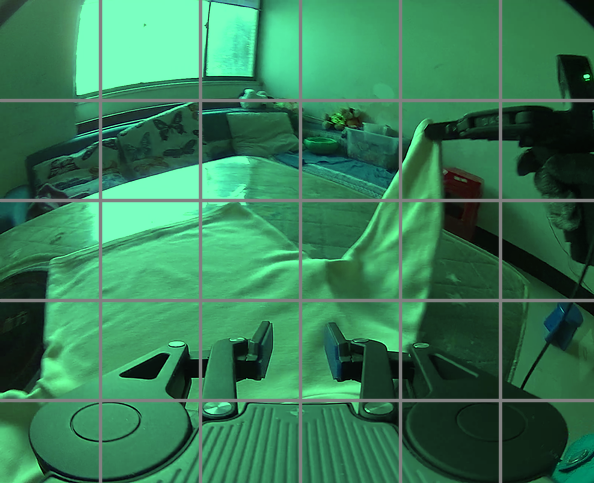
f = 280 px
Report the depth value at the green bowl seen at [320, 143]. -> ~78.7 inches
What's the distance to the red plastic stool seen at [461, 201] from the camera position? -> ~60.3 inches
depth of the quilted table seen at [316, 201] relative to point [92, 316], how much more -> ~9.8 inches
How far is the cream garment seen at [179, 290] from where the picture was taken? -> ~9.3 inches
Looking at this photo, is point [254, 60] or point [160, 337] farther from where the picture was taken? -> point [254, 60]
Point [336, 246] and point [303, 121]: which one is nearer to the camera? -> point [336, 246]
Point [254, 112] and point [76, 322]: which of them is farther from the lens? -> point [254, 112]
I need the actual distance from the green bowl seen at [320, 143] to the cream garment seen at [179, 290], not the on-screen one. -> ~79.6 inches
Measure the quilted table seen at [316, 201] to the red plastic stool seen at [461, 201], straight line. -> ~60.1 inches
